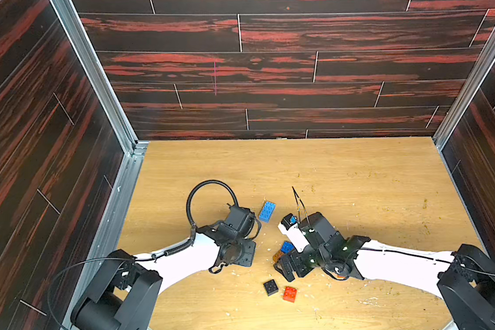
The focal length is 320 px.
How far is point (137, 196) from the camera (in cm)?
109.4
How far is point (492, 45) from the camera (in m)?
0.92
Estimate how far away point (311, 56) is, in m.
0.96
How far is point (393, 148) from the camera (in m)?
1.21
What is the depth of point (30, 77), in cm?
75.0
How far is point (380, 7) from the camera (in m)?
0.85
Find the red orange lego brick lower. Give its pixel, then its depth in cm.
(289, 294), 85.7 cm
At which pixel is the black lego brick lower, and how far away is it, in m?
(270, 286), 0.871 m
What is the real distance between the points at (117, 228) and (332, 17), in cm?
89.9
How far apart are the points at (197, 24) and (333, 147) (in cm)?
62.8
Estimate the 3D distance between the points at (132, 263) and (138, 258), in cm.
1.2
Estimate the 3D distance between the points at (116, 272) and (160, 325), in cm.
44.4
